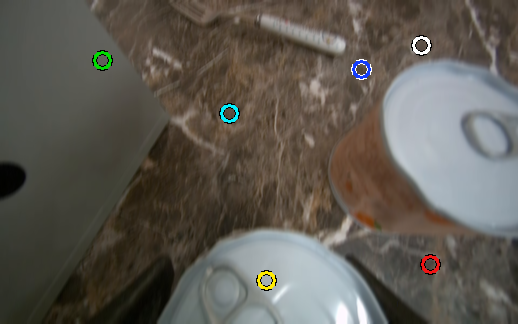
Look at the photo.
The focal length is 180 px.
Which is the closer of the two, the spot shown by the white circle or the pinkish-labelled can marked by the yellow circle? pinkish-labelled can marked by the yellow circle
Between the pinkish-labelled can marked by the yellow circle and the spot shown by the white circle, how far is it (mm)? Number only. 240
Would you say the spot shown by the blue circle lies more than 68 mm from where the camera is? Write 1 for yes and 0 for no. 1
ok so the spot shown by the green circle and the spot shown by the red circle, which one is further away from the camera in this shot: spot shown by the red circle
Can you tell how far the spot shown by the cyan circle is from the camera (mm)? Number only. 152
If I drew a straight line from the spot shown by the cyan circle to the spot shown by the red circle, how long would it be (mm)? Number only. 169
